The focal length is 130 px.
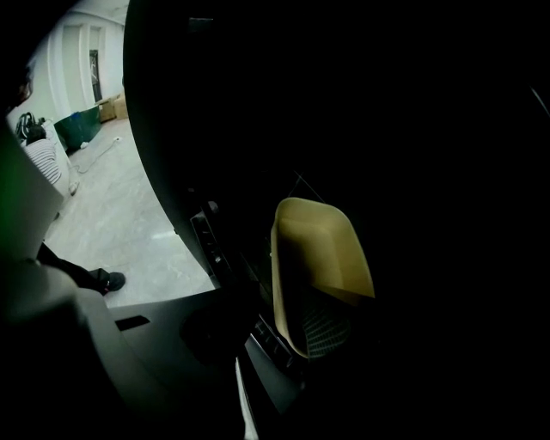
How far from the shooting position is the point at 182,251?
69.2 cm

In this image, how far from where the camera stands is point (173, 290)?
0.565 meters

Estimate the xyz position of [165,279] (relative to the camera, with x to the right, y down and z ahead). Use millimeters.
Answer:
(-637, 347, 574)

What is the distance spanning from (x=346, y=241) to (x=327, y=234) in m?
0.025

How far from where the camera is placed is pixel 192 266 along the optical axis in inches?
26.44

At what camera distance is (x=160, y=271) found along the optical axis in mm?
583

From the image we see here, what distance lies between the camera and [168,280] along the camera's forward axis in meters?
0.578

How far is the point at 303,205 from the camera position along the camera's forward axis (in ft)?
0.496

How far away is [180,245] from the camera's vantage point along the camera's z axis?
707mm

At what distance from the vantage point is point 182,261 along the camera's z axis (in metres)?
0.664

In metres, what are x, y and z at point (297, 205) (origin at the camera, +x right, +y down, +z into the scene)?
(0.025, -0.016, 0.149)

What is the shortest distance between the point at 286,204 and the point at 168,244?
89.3cm

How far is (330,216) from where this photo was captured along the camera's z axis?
159 mm

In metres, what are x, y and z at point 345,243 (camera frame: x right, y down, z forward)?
(0.086, 0.030, 0.148)
